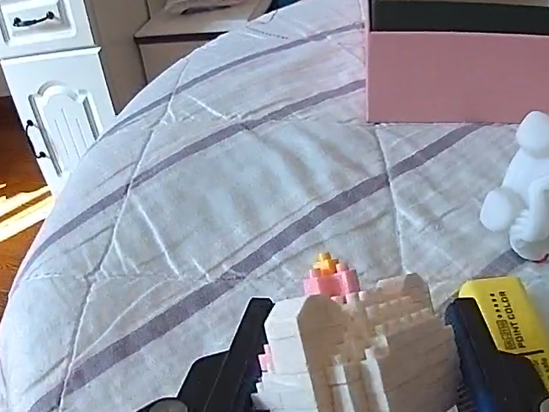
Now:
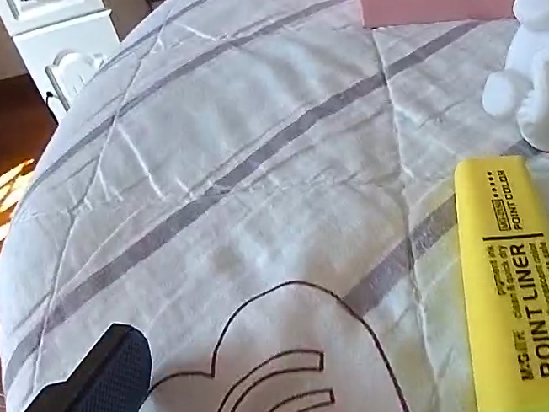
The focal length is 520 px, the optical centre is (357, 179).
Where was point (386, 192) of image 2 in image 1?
hidden
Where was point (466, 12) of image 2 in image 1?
[464, 116]
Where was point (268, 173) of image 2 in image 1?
[281, 264]
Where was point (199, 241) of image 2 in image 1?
[216, 323]
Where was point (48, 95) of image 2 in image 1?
[28, 123]
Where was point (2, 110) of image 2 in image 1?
out of view
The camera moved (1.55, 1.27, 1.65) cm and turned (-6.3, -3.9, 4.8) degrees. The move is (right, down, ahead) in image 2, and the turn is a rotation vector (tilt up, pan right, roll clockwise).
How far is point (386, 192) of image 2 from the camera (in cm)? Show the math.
Match in image 1: hidden, so can't triangulate
Depth by eye ≈ 14.7 cm
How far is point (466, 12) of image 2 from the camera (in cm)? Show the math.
Match in image 1: (464, 116)
Lens distortion: too large to triangulate
Depth by eye ≈ 21.8 cm
